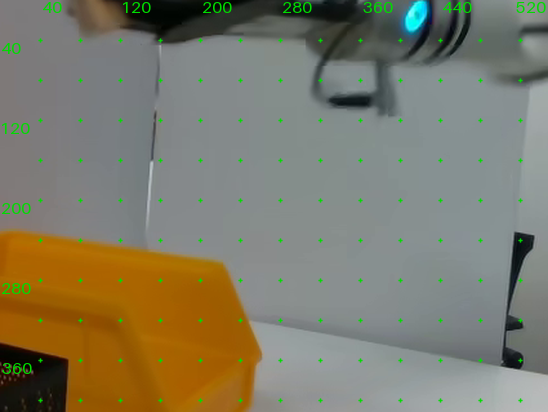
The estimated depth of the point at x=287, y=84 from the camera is 34 inches.
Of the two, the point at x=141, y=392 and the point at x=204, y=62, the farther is the point at x=204, y=62.
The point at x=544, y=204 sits 103 inches from the camera.
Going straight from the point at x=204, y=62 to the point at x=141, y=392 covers 21 inches.
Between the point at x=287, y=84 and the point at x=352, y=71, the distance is 3 inches.
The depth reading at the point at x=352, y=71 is 33 inches.
